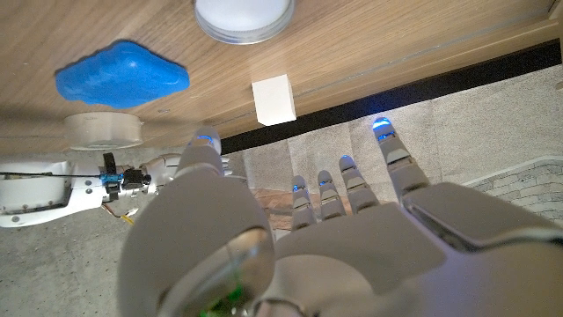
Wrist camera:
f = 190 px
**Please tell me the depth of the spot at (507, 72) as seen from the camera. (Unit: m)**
0.453 meters from the camera.

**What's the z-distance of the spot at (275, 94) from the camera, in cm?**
Close to 34.8 centimeters.

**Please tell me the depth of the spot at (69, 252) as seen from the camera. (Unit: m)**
Approximately 0.614 meters.

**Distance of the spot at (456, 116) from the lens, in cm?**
Approximately 49.5 centimeters.

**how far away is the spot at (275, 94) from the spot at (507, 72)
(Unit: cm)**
I get 55.1 centimeters.

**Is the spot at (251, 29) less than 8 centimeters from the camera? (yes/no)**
No.

